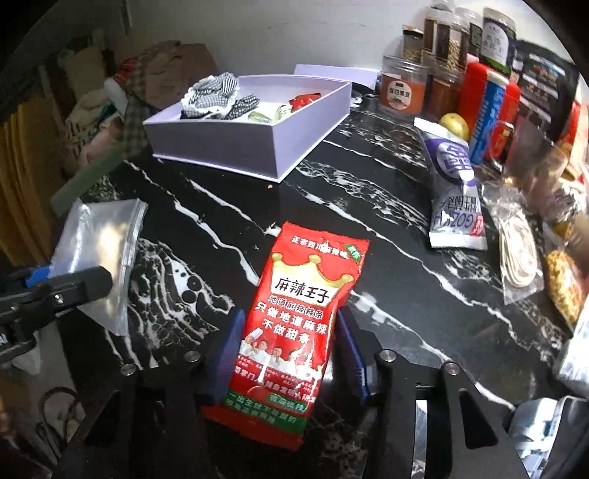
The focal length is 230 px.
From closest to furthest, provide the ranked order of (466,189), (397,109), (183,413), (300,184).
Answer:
(183,413), (466,189), (300,184), (397,109)

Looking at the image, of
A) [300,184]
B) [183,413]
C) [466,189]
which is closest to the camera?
[183,413]

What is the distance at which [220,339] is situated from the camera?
0.089 meters

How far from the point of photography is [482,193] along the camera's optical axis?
0.627ft

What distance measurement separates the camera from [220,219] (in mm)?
181

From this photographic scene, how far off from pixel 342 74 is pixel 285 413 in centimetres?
63.6

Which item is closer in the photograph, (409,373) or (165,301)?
(409,373)

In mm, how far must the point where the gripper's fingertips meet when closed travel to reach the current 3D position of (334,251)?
46

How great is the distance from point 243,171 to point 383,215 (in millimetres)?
140

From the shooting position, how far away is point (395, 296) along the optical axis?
0.434 ft

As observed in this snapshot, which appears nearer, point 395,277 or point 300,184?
point 395,277

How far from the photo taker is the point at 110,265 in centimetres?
11.3

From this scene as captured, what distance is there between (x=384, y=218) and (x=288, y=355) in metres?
0.128

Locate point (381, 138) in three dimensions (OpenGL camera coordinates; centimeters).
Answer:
(12.2, 15.1, -26.0)

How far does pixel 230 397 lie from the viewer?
95mm

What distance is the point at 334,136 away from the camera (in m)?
0.260

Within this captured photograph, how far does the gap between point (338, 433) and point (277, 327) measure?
0.068 metres

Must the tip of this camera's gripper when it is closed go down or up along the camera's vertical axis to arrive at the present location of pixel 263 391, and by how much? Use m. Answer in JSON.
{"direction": "down", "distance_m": 0.032}

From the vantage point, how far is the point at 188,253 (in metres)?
0.162

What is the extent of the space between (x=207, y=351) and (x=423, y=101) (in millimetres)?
452

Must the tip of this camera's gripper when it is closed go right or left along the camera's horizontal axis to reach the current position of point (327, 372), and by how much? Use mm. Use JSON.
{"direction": "right", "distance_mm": 19}

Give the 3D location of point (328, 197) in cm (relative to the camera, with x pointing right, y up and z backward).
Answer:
(3.2, 4.7, -19.0)

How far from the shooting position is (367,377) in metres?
0.068

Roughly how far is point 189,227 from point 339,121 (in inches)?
10.16

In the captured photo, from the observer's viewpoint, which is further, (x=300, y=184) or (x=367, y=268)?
(x=300, y=184)

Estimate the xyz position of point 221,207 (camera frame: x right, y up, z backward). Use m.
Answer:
(-0.060, 0.039, -0.190)

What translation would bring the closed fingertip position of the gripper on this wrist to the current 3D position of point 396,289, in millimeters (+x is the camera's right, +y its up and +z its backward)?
(68, 12, -6)
